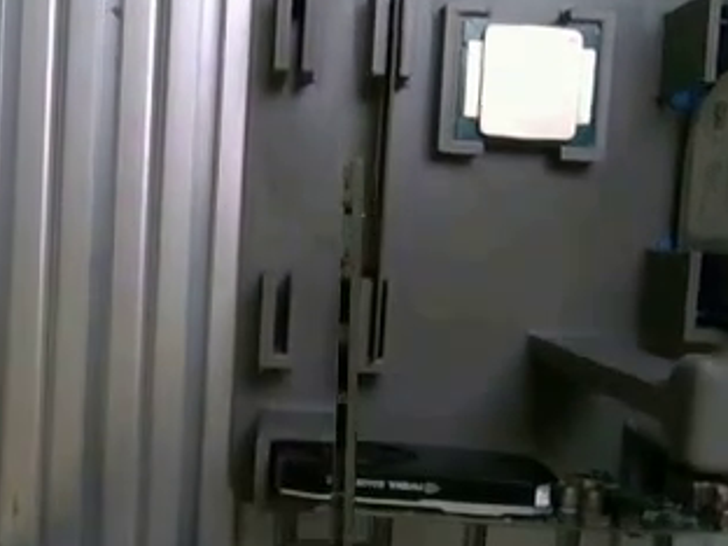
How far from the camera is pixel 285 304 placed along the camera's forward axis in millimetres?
356

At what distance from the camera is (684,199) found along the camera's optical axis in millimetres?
370

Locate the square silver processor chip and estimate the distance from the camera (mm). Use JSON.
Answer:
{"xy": [540, 80], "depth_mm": 357}

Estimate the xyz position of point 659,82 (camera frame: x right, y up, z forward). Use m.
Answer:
(0.115, 0.075, 0.378)

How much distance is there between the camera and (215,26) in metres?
0.363

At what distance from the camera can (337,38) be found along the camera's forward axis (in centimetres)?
36.1

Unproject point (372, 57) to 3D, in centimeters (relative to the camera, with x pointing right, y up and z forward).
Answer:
(0.2, 7.9, 34.3)

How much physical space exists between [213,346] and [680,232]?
188 millimetres

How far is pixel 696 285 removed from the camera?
342 millimetres

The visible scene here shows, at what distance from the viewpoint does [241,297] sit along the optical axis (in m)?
0.363

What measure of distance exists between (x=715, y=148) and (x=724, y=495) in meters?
0.125

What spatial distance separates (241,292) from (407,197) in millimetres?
75

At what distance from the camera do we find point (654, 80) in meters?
0.378

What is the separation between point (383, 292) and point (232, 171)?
0.255 feet

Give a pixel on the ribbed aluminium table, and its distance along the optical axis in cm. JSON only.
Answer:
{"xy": [99, 197], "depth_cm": 35.9}

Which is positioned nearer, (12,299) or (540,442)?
(12,299)

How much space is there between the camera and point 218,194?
0.362 meters

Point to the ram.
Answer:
[348,353]
